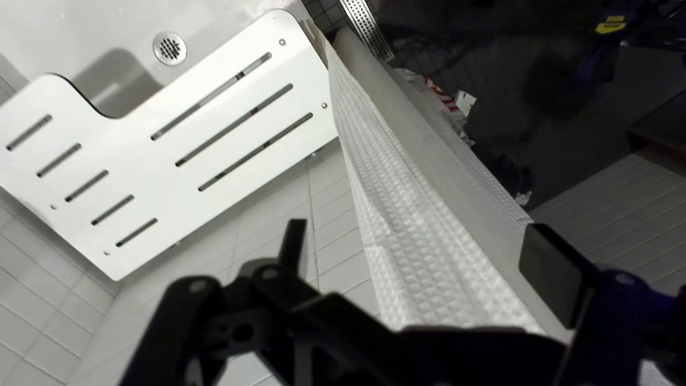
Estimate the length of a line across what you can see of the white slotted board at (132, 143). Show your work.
Real size: about 89.1 cm
Edges: (31, 210), (303, 32)
Size in the image = sqrt((303 - 31)^2 + (210 - 32)^2) = 325 px
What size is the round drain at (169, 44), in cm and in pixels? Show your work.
Real size: about 11.2 cm
Edges: (169, 32), (169, 65)
Size in the image = 65 - 32 = 33 px
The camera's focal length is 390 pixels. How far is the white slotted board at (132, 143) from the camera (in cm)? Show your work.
Distance from the camera = focal length * real size / size in the image = 390 * 89.1 / 325 = 106.9 cm
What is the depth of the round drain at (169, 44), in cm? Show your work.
Distance from the camera = focal length * real size / size in the image = 390 * 11.2 / 33 = 132.4 cm
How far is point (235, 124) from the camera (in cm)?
106.0
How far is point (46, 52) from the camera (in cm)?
134.7
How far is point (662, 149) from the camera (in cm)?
164.0
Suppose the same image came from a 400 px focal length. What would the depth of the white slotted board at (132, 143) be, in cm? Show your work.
Distance from the camera = focal length * real size / size in the image = 400 * 89.1 / 325 = 109.7 cm
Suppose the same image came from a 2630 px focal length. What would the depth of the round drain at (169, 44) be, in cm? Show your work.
Distance from the camera = focal length * real size / size in the image = 2630 * 11.2 / 33 = 892.6 cm
